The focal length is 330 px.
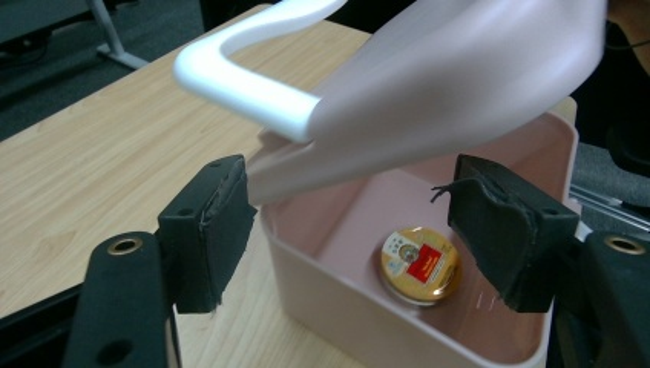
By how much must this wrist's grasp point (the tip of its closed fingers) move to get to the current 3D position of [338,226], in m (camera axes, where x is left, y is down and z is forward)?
(-0.003, 0.040, 0.221)

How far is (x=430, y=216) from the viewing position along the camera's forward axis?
34.5 centimetres

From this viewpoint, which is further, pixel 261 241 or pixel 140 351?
pixel 261 241

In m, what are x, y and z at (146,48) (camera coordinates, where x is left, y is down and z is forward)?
(0.944, -0.718, 1.744)

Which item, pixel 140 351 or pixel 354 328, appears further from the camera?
pixel 354 328

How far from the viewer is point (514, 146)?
28.9 cm

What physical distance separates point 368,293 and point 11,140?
470 mm

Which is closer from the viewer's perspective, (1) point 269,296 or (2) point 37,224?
(1) point 269,296

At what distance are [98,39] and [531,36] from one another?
223.9 centimetres

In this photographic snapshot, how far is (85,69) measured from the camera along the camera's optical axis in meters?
1.602

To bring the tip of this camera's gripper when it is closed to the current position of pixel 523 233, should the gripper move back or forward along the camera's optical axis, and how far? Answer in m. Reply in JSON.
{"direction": "back", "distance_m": 0.040}

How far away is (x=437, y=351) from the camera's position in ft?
0.545

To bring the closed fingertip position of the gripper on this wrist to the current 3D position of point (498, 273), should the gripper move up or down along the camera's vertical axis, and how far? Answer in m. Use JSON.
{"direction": "down", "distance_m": 0.020}

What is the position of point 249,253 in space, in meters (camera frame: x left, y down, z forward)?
(0.072, 0.066, 0.314)

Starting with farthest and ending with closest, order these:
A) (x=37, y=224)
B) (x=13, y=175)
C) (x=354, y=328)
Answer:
(x=13, y=175), (x=37, y=224), (x=354, y=328)

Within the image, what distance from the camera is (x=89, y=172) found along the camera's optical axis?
0.369m

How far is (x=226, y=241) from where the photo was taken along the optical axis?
0.084 metres

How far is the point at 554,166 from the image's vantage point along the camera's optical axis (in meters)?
0.256

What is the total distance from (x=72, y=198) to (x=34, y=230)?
1.70 inches

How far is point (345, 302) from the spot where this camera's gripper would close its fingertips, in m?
0.101

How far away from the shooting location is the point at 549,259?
0.071 m

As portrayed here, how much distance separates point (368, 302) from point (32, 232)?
33.7cm

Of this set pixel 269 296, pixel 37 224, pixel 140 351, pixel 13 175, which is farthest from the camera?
pixel 13 175

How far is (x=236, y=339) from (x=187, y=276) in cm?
22.0

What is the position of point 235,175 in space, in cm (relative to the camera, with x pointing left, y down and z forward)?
(2.5, -0.2, 9.3)

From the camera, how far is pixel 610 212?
104.0cm

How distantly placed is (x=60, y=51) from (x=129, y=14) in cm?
48.1
